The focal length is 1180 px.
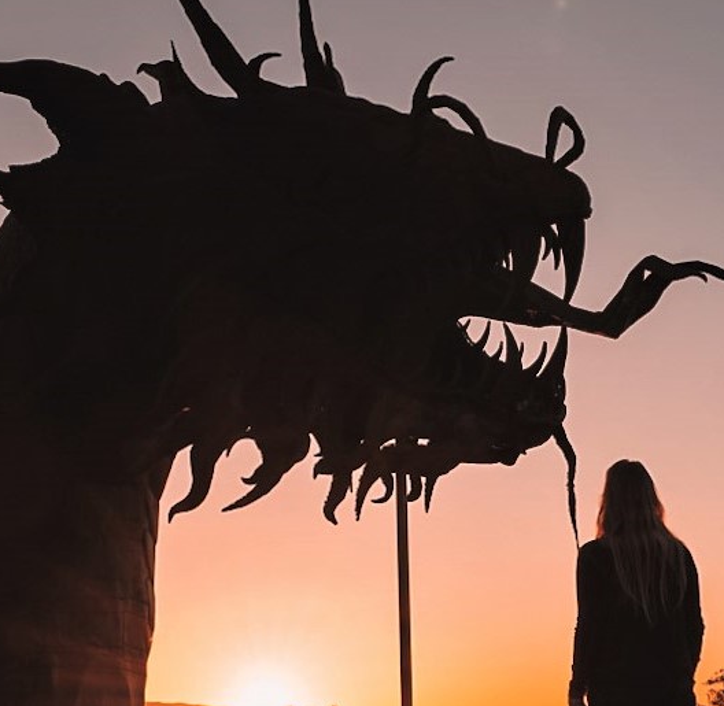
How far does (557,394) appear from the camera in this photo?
24.2ft

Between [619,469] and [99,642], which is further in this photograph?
[99,642]

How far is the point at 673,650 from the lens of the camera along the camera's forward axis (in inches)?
211

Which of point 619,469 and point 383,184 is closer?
point 619,469

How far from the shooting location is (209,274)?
23.8ft

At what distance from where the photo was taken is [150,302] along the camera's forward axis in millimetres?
7332

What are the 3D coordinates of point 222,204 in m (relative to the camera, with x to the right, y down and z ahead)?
(-0.86, -0.91, 7.25)

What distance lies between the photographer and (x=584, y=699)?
5439 millimetres

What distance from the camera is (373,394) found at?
23.6 ft

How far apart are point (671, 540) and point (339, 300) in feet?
8.18

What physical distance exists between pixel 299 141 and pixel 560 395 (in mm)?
2225

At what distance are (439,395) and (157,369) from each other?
69.7 inches

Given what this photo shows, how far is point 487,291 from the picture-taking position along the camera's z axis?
24.0 ft

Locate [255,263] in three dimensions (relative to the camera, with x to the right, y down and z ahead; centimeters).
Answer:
(-65, -54, 717)

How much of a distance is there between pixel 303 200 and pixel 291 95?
2.26 ft

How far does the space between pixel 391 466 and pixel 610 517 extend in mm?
2050

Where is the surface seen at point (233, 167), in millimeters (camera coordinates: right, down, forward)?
(-780, -1123, 7188)

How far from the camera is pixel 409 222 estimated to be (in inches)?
282

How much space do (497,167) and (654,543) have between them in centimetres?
284

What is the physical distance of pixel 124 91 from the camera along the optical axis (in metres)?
7.42
